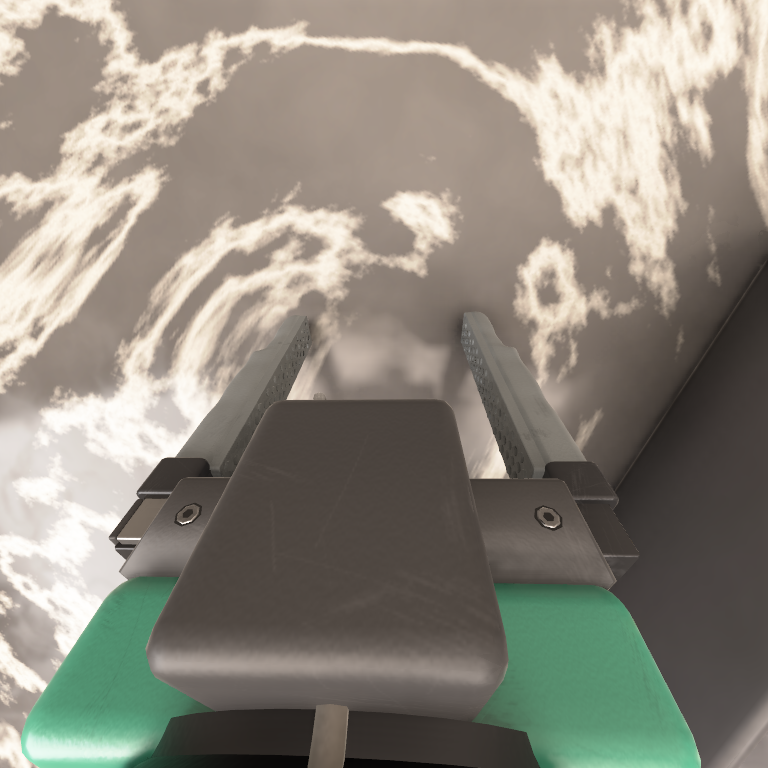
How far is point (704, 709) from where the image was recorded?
0.330 feet

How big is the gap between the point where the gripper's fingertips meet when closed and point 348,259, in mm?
43

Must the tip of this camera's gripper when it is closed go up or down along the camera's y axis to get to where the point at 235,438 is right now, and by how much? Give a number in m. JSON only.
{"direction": "down", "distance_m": 0.046}

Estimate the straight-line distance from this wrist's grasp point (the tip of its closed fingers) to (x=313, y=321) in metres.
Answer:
0.041

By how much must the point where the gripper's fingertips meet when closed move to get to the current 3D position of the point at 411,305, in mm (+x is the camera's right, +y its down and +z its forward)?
(14, -13, 4)

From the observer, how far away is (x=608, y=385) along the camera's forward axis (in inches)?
6.69

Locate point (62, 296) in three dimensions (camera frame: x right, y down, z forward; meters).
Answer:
(-0.184, -0.050, 0.178)

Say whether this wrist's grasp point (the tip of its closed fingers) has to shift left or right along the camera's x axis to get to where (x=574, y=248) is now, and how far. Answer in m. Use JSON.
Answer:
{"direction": "right", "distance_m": 0.099}

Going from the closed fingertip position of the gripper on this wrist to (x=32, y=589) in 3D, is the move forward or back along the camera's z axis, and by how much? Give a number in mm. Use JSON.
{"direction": "forward", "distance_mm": 33}

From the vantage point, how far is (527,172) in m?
0.160

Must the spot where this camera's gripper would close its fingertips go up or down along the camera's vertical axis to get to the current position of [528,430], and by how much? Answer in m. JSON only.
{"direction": "down", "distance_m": 0.043}

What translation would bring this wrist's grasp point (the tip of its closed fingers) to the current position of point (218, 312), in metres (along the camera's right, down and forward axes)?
(-0.094, -0.010, 0.009)

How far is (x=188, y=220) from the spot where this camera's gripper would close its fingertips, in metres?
0.123

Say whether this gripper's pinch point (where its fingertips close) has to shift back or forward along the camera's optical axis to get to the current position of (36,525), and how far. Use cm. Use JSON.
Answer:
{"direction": "forward", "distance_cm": 2.8}

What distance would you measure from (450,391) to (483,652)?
0.502 ft

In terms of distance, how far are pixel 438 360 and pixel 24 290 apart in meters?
0.240

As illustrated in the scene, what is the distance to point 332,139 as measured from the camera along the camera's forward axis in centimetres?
16.3

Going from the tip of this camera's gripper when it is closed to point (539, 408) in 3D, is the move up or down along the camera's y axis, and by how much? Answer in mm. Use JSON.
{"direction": "down", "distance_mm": 37}

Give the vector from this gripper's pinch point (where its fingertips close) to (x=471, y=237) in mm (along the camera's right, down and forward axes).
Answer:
(46, -48, -1)

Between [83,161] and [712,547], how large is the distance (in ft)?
1.138
